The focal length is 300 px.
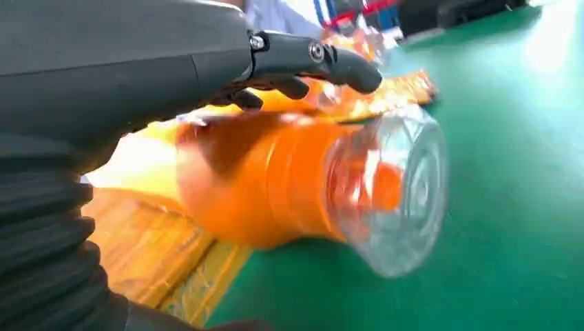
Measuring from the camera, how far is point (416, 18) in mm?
710
